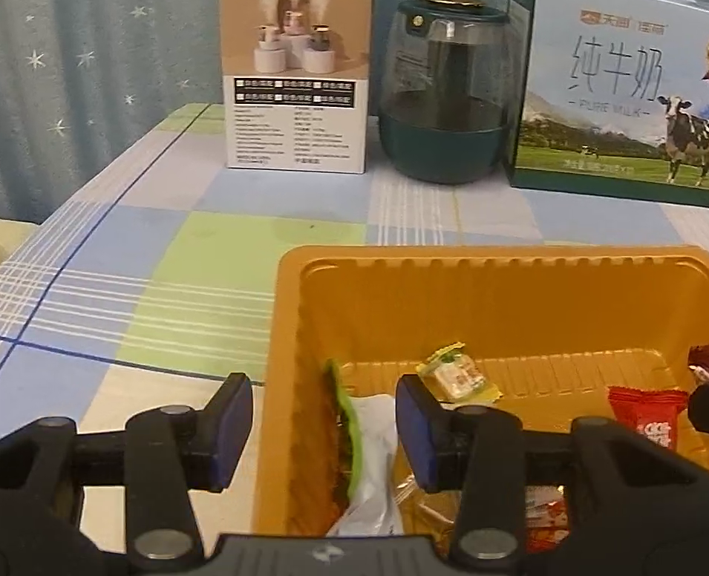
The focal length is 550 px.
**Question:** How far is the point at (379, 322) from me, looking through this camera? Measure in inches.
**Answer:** Maybe 12.3 inches.

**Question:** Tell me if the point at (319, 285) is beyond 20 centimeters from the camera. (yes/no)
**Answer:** yes

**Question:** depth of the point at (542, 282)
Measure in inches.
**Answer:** The depth is 12.0 inches.

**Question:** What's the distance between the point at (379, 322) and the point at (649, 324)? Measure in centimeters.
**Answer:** Around 17.6 centimeters.

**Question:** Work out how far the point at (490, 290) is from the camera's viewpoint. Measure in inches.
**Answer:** Roughly 12.0 inches from the viewpoint.

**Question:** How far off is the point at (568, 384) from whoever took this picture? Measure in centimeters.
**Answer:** Somewhere near 30.9 centimeters.

